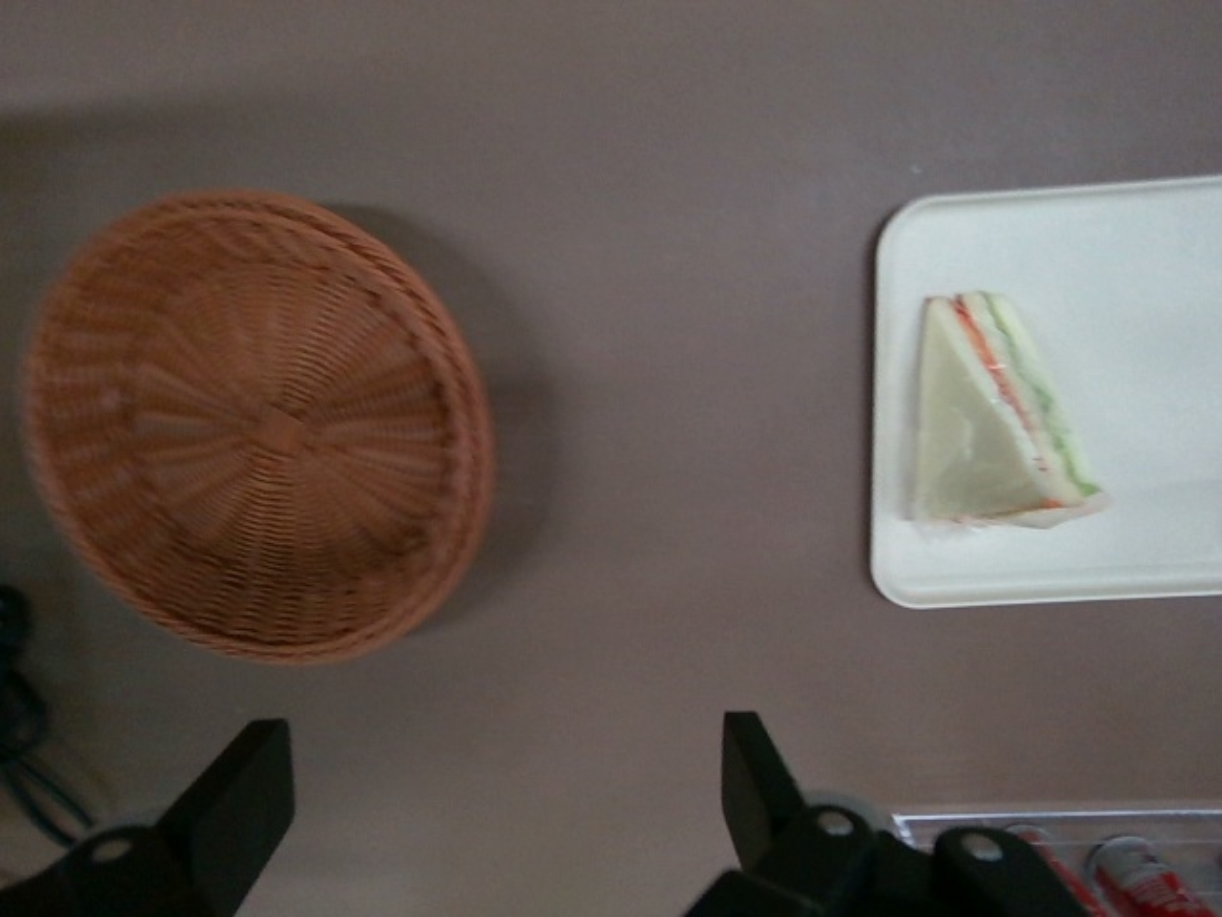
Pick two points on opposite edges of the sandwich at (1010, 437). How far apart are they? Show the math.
Physical size ≈ 13.5 cm
Endpoints: (1007, 521), (1016, 313)
Apparent size = √((1016 − 1007)² + (521 − 313)²) = 208 px
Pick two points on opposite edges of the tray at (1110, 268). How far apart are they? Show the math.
Physical size ≈ 26.6 cm
Endpoints: (1046, 190), (1046, 600)
Apparent size = 600 − 190 = 410 px
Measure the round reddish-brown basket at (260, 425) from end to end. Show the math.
Physical size ≈ 28.9 cm
Endpoints: (258, 191), (258, 658)
Apparent size = 658 − 191 = 467 px
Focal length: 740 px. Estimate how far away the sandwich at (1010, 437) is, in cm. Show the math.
Distance from the camera = focal length × physical size ÷ apparent size = 740 × 13.5 ÷ 208 = 48.0 cm
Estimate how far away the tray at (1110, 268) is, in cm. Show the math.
Distance from the camera = focal length × physical size ÷ apparent size = 740 × 26.6 ÷ 410 = 48.0 cm
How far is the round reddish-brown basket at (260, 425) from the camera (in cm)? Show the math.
Distance from the camera = focal length × physical size ÷ apparent size = 740 × 28.9 ÷ 467 = 45.8 cm
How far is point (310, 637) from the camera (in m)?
0.483
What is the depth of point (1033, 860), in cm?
9.6
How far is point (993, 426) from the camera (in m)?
0.475
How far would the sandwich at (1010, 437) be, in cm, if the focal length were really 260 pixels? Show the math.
Distance from the camera = focal length × physical size ÷ apparent size = 260 × 13.5 ÷ 208 = 16.9 cm
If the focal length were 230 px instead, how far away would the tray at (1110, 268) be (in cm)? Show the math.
Distance from the camera = focal length × physical size ÷ apparent size = 230 × 26.6 ÷ 410 = 14.9 cm
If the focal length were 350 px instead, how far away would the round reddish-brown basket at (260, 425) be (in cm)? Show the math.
Distance from the camera = focal length × physical size ÷ apparent size = 350 × 28.9 ÷ 467 = 21.7 cm
